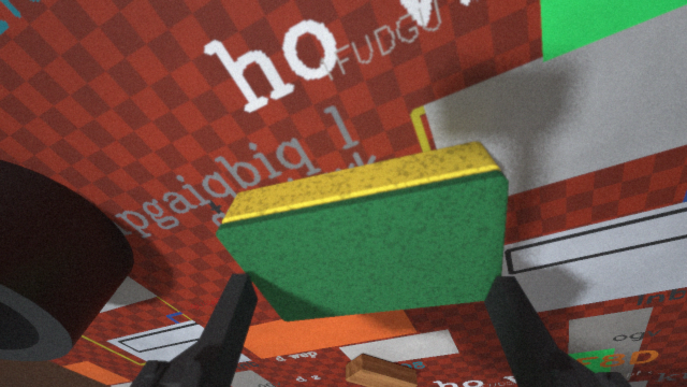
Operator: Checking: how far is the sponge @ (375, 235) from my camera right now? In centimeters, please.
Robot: 11.2 cm, roughly.
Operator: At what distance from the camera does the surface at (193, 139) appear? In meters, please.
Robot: Its depth is about 0.121 m.
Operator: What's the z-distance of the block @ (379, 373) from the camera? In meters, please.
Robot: Its depth is about 0.232 m.
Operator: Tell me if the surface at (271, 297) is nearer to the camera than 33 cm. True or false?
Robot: True
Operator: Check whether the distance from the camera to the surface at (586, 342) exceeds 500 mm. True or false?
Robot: False
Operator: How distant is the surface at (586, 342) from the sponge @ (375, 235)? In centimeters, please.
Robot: It's about 21.7 cm.
